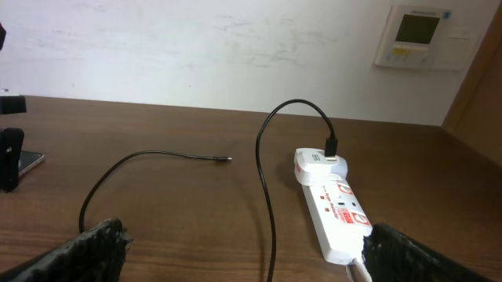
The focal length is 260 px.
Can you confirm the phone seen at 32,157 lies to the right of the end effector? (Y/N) N
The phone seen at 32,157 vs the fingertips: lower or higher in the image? In the image, the phone seen at 32,157 appears higher than the fingertips.
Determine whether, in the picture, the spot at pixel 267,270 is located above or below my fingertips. In the picture, the spot at pixel 267,270 is below the fingertips.
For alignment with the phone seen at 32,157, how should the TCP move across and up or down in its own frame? The sideways and vertical offset from the gripper's axis to the phone seen at 32,157 is 33.6 centimeters left and 11.5 centimeters down.
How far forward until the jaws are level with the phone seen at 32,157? In the gripper's forward direction, the gap from the tips to the phone seen at 32,157 measures 26.8 centimeters.
